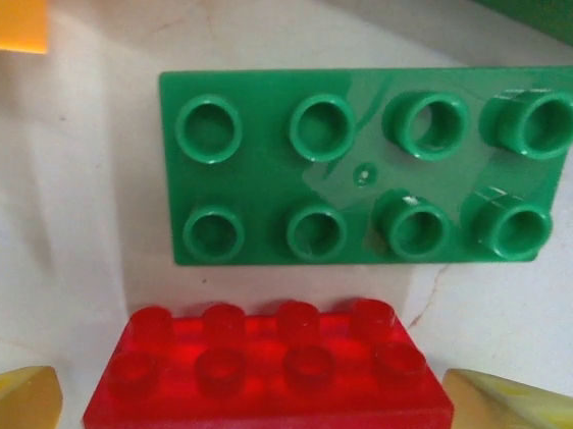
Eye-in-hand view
(1) To shove the green lego near (x=549, y=15) toward the middle of the image, which side of it do you press on, left or right?
Solution: Right
(2) Suppose the green lego near (x=549, y=15) and the green two-by-four studded plastic brick near (x=320, y=165) swapped positions. From the camera's view, which side of the green lego near (x=549, y=15) would the green two-by-four studded plastic brick near (x=320, y=165) sit on, left or right?
Solution: Right
(3) If you swept your eyes up from the bottom edge of the picture, which of the green lego near (x=549, y=15) or the green two-by-four studded plastic brick near (x=320, y=165) would you come to first?
Solution: The green two-by-four studded plastic brick
